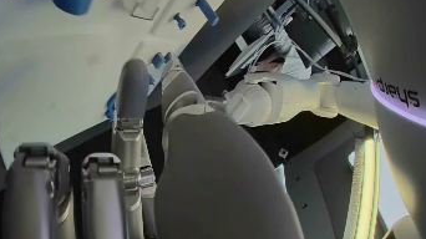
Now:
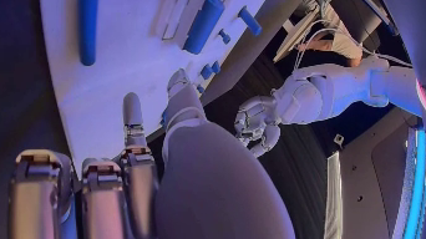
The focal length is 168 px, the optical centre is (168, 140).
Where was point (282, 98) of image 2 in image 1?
[232, 98]
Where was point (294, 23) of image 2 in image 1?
[248, 42]
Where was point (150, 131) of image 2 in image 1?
[91, 124]
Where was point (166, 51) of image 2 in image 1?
[114, 14]
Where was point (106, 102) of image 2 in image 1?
[38, 64]
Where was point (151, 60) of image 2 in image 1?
[95, 23]
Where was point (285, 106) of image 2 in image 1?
[234, 105]
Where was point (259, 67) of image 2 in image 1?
[211, 81]
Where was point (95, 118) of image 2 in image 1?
[24, 83]
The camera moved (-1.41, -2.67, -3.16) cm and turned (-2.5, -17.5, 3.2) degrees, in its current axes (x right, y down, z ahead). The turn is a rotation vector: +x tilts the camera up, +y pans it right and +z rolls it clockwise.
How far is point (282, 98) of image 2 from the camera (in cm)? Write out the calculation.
In image 1: (232, 98)
Lens distortion: too large to triangulate
Depth ≈ 33.5 cm
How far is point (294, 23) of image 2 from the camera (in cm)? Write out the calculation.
In image 1: (248, 42)
Lens distortion: too large to triangulate
Depth ≈ 116.1 cm
